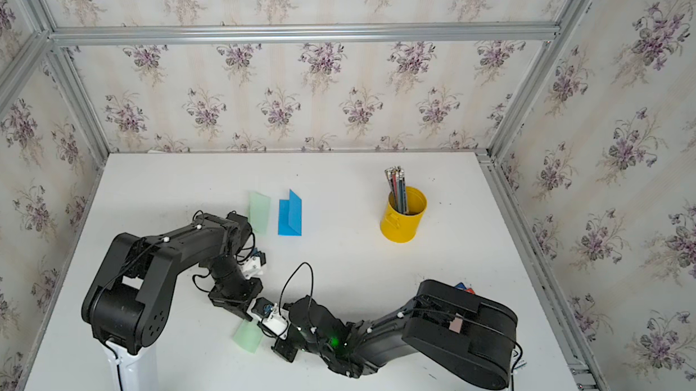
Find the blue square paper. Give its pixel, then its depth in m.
(289, 217), 1.032 m
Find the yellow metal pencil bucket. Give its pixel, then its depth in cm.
(395, 226), 97.0 cm
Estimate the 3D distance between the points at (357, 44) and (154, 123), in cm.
61.1
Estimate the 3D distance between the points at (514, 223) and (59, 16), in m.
1.243
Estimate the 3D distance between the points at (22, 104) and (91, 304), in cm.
60.7
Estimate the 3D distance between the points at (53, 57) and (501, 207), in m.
1.212
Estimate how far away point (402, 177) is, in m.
0.946
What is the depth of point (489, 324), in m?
0.505
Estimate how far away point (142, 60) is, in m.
1.053
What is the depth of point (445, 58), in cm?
105.7
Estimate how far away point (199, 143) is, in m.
1.239
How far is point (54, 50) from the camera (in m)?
0.958
